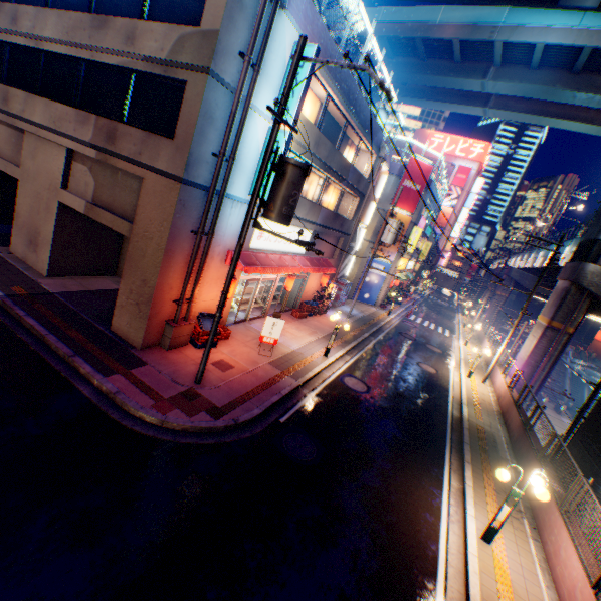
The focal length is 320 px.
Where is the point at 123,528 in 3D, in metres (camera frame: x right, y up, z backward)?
(-3.20, -4.10, -5.84)

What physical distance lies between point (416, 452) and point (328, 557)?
5770 mm

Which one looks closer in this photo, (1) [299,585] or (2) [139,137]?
(1) [299,585]

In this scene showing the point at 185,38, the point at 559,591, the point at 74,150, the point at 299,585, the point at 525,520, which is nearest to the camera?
the point at 299,585

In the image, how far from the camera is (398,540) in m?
7.67

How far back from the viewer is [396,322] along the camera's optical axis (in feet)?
98.2

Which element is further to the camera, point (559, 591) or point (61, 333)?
point (61, 333)

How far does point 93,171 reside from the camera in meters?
12.0

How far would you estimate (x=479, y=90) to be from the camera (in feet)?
104

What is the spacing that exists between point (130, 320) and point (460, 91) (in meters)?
41.7

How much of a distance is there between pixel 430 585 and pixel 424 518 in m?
1.81

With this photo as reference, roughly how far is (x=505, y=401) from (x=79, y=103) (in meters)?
23.7

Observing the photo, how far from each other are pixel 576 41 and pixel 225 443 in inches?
1427

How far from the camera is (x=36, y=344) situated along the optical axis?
962cm

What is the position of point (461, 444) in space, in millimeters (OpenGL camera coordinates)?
(6344, -5662, -12776)

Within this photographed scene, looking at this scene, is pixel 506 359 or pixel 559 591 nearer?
pixel 559 591

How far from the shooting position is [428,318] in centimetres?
3807

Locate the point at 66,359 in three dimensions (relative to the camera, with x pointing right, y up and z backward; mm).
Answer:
(-6860, -1716, -9417)

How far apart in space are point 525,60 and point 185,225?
34.6m

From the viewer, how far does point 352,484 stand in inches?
347

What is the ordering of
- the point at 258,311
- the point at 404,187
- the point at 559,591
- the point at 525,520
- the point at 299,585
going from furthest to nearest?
the point at 404,187, the point at 258,311, the point at 525,520, the point at 559,591, the point at 299,585

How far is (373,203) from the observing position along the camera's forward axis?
83.3 ft

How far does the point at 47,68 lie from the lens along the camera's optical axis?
12939mm
